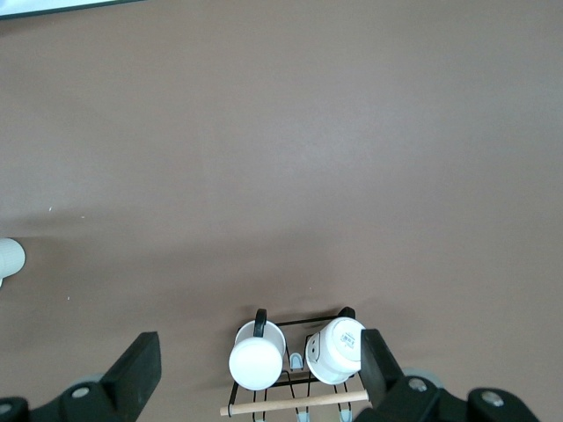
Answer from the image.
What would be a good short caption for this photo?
Robot gripper beside white mugs on a rack
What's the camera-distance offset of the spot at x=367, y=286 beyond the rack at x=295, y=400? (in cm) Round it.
About 15cm.
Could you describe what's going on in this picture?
Two white mugs with dark handles sit on a black wire rack with a light wooden bar, on a plain grayish-brown surface. Black gripper fingers reach in from the lower corners, with the right one close to a mug. Another white object is partly visible at the left edge, and a bright strip shows in the top left corner.
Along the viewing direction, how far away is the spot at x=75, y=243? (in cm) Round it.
About 68cm.
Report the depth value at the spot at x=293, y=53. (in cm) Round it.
About 65cm.
